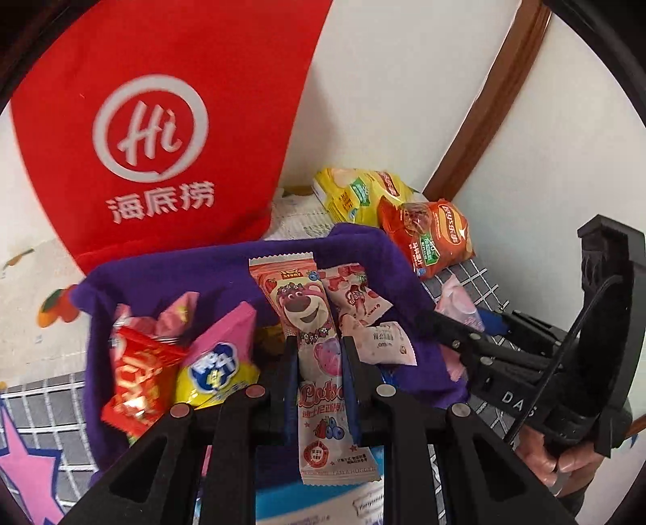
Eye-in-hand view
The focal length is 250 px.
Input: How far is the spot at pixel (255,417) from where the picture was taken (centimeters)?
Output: 6.8 centimeters
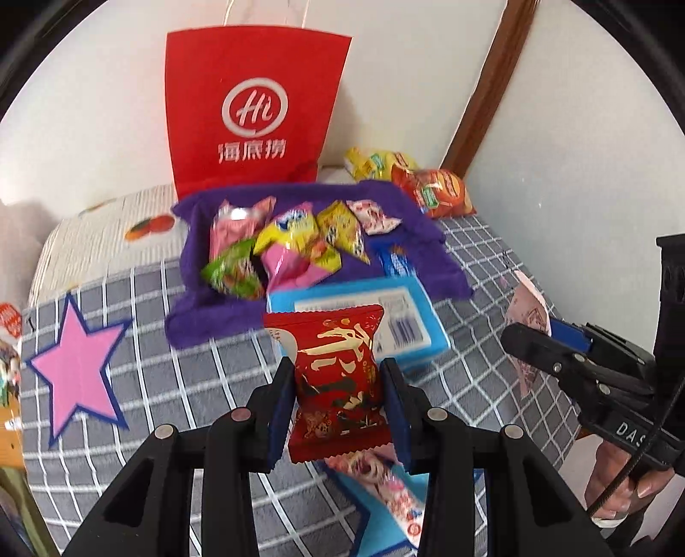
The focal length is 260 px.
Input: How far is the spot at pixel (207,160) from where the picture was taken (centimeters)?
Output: 28.7 centimeters
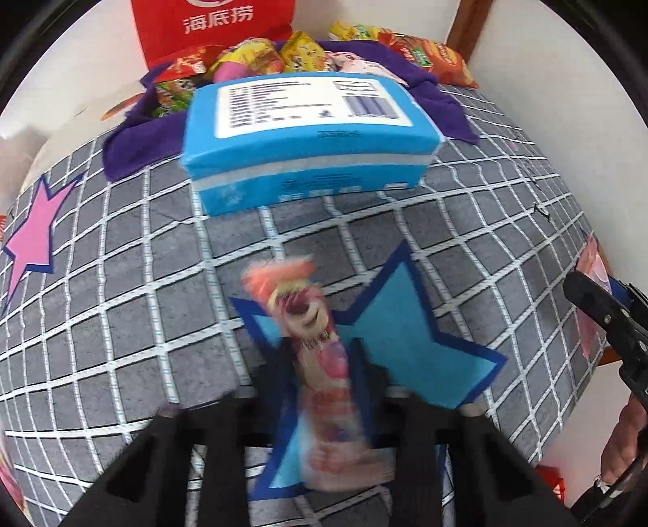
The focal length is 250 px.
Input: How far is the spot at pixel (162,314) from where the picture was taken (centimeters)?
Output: 12.2 centimeters
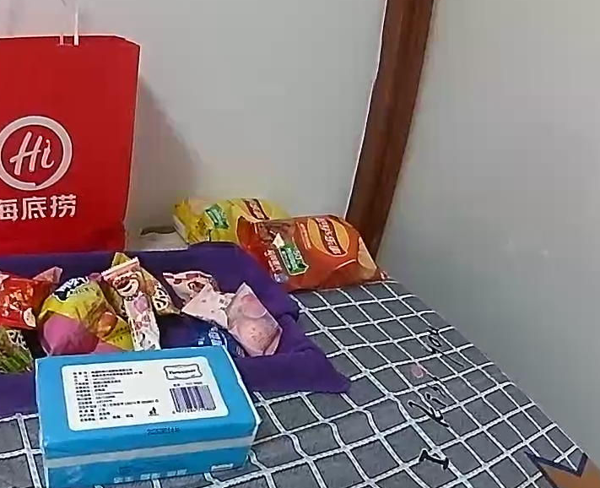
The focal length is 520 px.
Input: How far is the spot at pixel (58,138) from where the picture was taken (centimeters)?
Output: 48.9 centimeters
